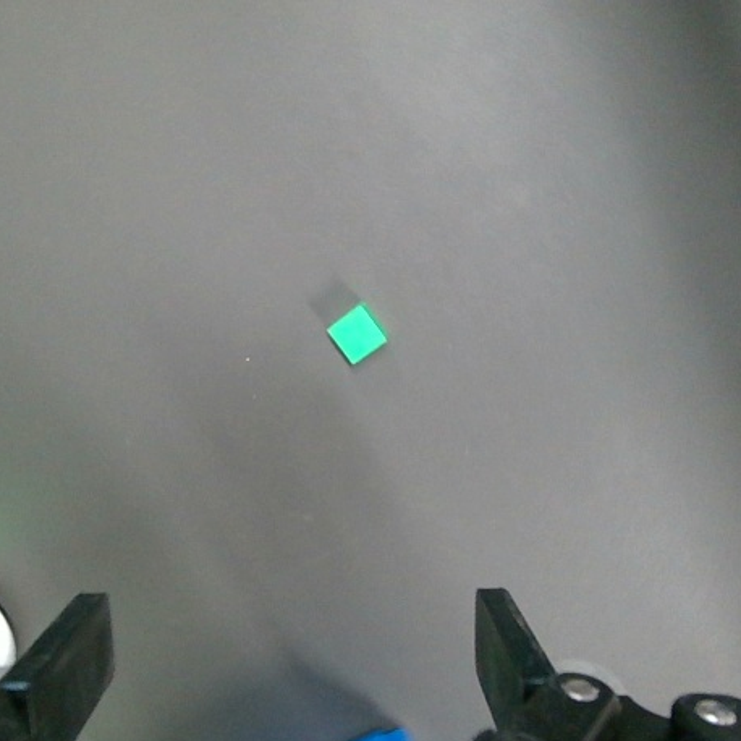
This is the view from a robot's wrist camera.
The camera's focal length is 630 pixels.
To center the green cube at <358, 335> on the tool axis, the gripper moves 3.0 centimeters right and 8.0 centimeters up.
In the pointing direction, the distance still to close between the jaws and the green cube at <358, 335> is 39.0 centimeters.
